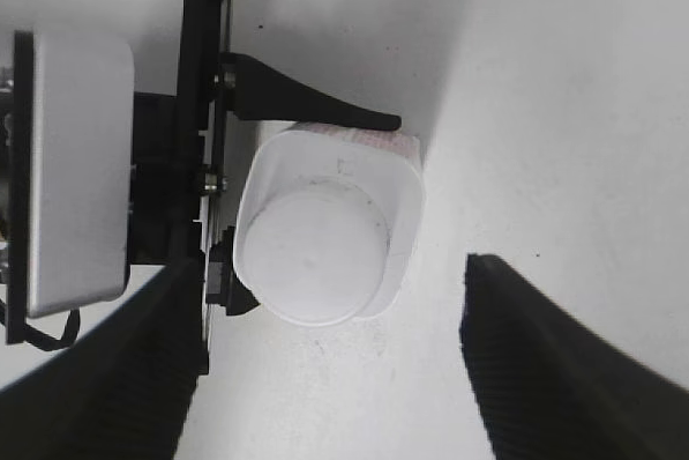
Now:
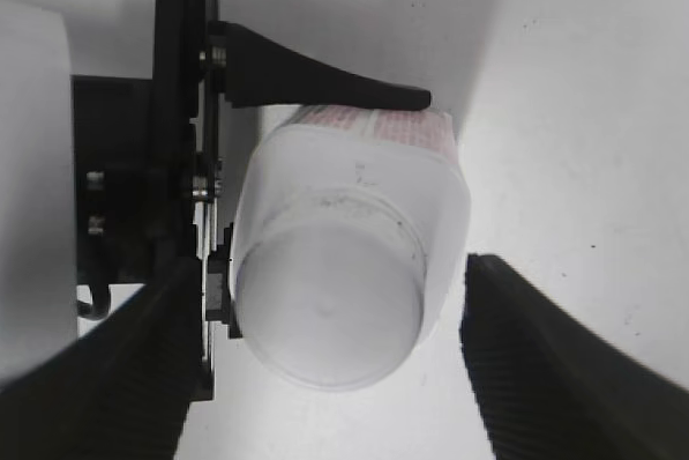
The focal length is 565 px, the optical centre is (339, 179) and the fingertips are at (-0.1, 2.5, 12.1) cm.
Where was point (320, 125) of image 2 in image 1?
[310, 131]
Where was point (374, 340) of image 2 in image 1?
[347, 285]
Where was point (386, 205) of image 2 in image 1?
[359, 189]
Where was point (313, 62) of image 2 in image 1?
[307, 89]
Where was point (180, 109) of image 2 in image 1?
[197, 120]
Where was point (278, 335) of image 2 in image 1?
[273, 280]
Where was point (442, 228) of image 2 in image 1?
[403, 210]
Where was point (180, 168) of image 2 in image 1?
[196, 167]
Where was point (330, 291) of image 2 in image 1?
[314, 246]
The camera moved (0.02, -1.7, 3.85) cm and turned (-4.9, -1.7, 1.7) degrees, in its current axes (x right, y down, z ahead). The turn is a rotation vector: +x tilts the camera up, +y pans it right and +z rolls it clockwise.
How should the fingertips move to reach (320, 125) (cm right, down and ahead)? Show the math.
In image 1: (310, 131)
Lens distortion: small
Without the rotation = (310, 131) rotated by (4.9, 1.7, -1.7) degrees = (324, 83)
Parallax in y = 83 - 125 = -42 px
Pixels from centre = 83 - 179 = -96 px
Depth = (focal length * move down - pixels from centre * move ahead) / parallax = (565 * (-1.7) - (-96) * 3.85) / (-42) = (-960.5 - (-369.6)) / (-42) = -590.9 / (-42) = 14.1 cm
Right of the camera = (x - centre x) * depth / focal length = (320 - 339) * 14.1 / 565 = -0.5 cm
Down from the camera = (y - centre y) * depth / focal length = (125 - 179) * 14.1 / 565 = -1.3 cm
From the fingertips = (right, down, depth) - fingertips = (-0.5, -1.3, 14.1) - (-0.1, 2.5, 12.1) = (-0.4, -3.8, 2.0) cm
Between the fingers? no
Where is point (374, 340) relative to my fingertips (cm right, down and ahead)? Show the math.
In image 1: (347, 285)
Lens distortion: small
Without the rotation = (347, 285) rotated by (4.9, 1.7, -1.7) degrees = (366, 235)
Parallax in y = 235 - 340 = -105 px
Pixels from centre = 235 - 179 = 56 px
Depth = (focal length * move down - pixels from centre * move ahead) / parallax = (565 * (-1.7) - 56 * 3.85) / (-105) = (-960.5 - 215.6) / (-105) = -1176.1 / (-105) = 11.2 cm
Right of the camera = (x - centre x) * depth / focal length = (374 - 339) * 11.2 / 565 = 0.7 cm
Down from the camera = (y - centre y) * depth / focal length = (340 - 179) * 11.2 / 565 = 3.2 cm
From the fingertips = (right, down, depth) - fingertips = (0.7, 3.2, 11.2) - (-0.1, 2.5, 12.1) = (0.8, 0.7, -0.9) cm
Between the fingers? yes
